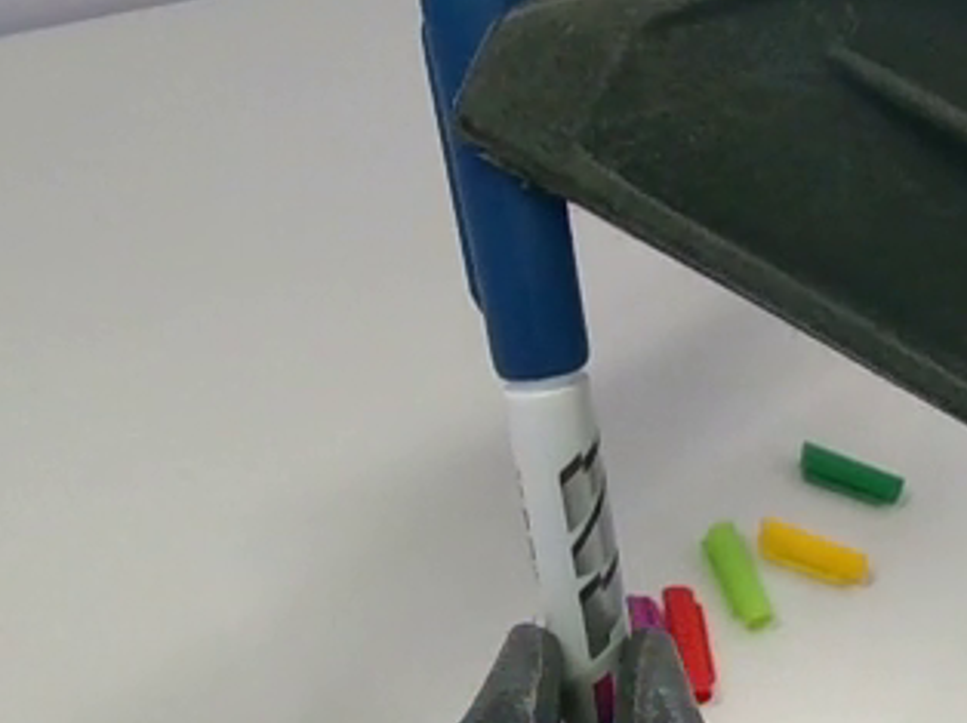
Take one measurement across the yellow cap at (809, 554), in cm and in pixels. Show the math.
Real size ≈ 4.3 cm
Edges: (760, 536), (869, 577)
Size in the image = sqrt((869 - 760)^2 + (577 - 536)^2) = 116 px
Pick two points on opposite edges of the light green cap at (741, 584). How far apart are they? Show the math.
Real size ≈ 4.3 cm
Edges: (712, 526), (765, 630)
Size in the image = sqrt((765 - 712)^2 + (630 - 526)^2) = 117 px
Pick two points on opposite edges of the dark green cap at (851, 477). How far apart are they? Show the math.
Real size ≈ 4.1 cm
Edges: (801, 459), (899, 495)
Size in the image = sqrt((899 - 801)^2 + (495 - 459)^2) = 104 px
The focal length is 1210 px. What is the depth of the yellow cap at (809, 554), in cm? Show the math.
Depth = focal length * real size / size in the image = 1210 * 4.3 / 116 = 44.9 cm
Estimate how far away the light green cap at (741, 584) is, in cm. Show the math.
Depth = focal length * real size / size in the image = 1210 * 4.3 / 117 = 44.5 cm
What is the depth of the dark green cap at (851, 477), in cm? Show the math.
Depth = focal length * real size / size in the image = 1210 * 4.1 / 104 = 47.7 cm
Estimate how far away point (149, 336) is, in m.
0.453
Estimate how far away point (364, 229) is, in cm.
51.5
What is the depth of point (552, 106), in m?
0.115
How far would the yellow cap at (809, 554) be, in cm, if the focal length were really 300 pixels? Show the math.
Depth = focal length * real size / size in the image = 300 * 4.3 / 116 = 11.1 cm
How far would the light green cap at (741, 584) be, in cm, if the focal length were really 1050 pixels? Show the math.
Depth = focal length * real size / size in the image = 1050 * 4.3 / 117 = 38.6 cm
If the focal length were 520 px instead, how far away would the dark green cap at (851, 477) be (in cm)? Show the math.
Depth = focal length * real size / size in the image = 520 * 4.1 / 104 = 20.5 cm
